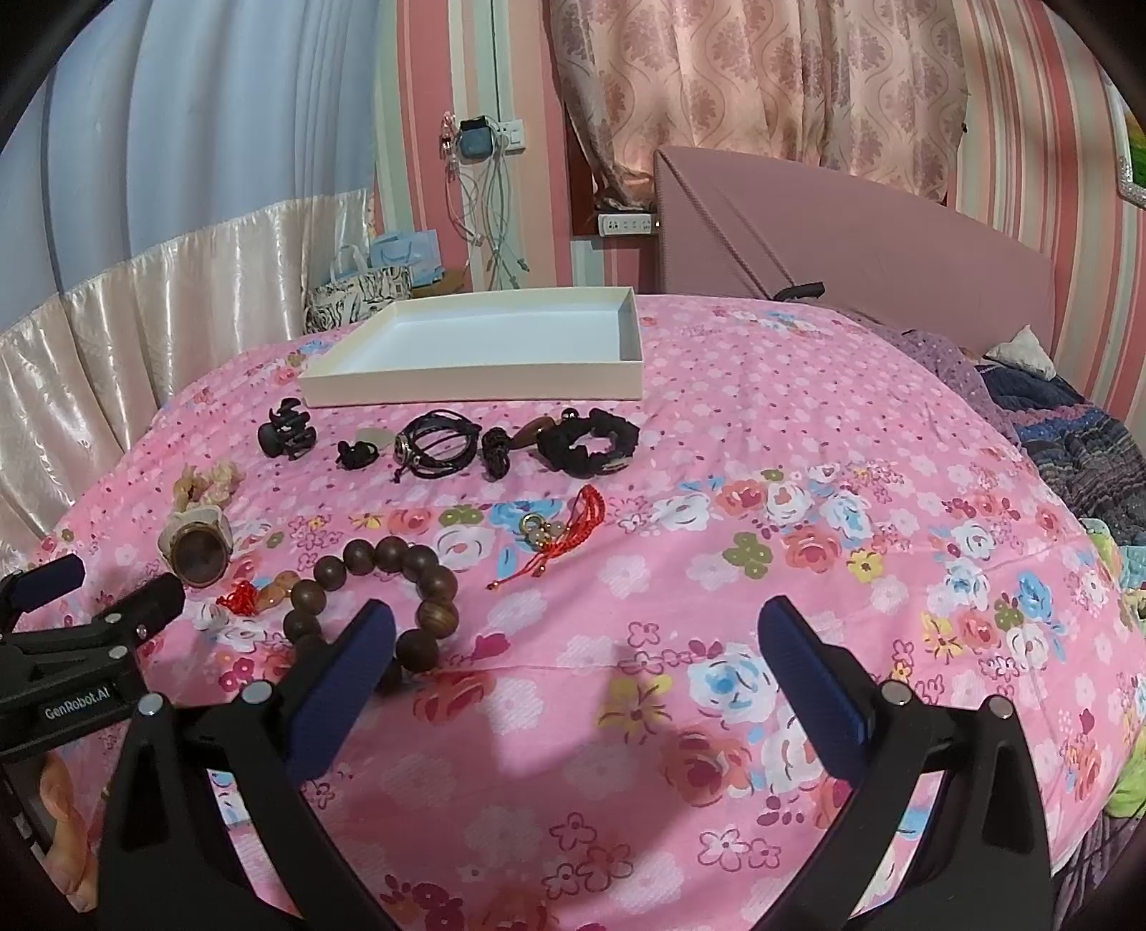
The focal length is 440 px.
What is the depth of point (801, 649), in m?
0.081
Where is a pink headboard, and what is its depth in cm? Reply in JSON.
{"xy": [745, 224], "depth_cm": 96.3}
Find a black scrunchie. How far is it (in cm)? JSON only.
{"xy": [555, 441], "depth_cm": 28.4}
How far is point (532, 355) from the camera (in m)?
0.434
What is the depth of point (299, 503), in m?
0.266
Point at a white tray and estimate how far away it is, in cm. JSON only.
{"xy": [546, 344], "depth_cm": 45.5}
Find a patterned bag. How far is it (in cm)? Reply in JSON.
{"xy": [352, 298], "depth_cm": 75.7}
